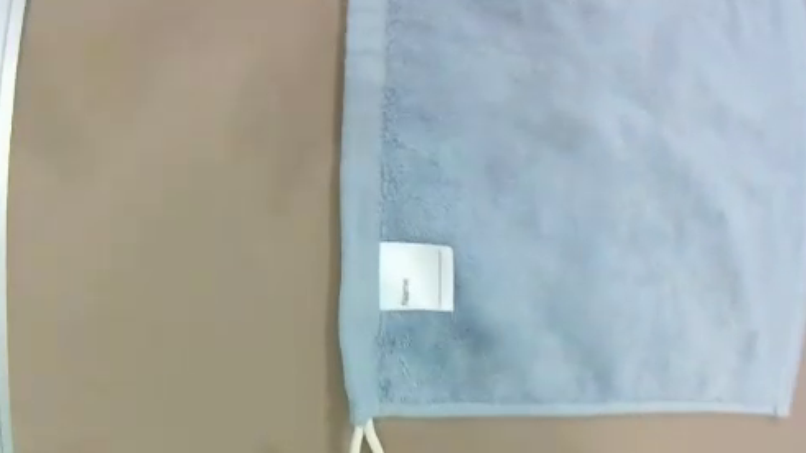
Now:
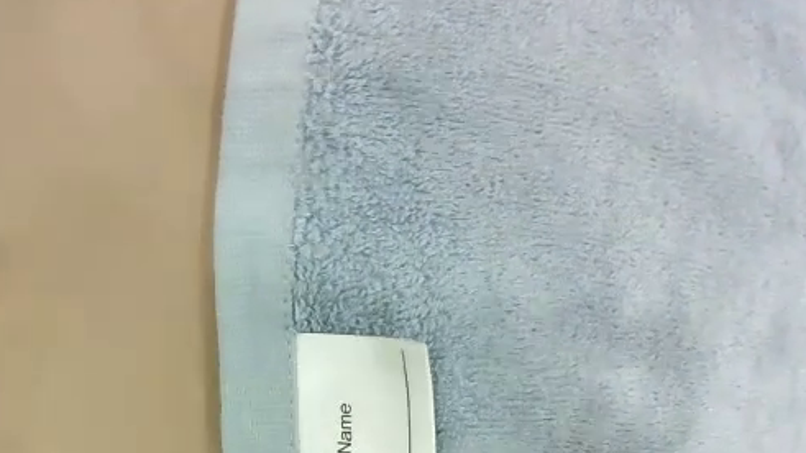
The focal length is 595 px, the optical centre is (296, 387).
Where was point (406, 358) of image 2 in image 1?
[440, 254]
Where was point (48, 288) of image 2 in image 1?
[245, 220]
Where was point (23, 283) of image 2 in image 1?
[229, 217]
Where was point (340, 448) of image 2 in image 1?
[402, 303]
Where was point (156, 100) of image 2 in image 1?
[307, 120]
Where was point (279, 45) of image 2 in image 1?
[369, 93]
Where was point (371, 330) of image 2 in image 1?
[421, 239]
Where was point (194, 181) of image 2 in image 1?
[329, 163]
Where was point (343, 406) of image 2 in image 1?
[405, 280]
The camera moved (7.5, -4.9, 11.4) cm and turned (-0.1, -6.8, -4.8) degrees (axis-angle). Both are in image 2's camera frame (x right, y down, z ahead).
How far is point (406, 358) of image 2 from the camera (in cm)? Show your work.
Same point in image 1: (440, 254)
Lens distortion: small
With the camera's turn undone = (440, 254) rotated by (0.1, 6.8, 4.8) degrees = (529, 264)
Disparity in x = 529 - 406 = 123 px
Pixels from centre = 529 - 296 = 233 px
Depth = (focal length * move right - pixels from centre * move ahead) / disparity = (595 * 7.5 - 233 * 11.4) / 123 = (4462.5 - 2656.2) / 123 = 1806.3 / 123 = 14.7 cm
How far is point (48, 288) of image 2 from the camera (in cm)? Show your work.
Same point in image 1: (245, 220)
Lens distortion: too large to triangulate
Depth: about 13.6 cm
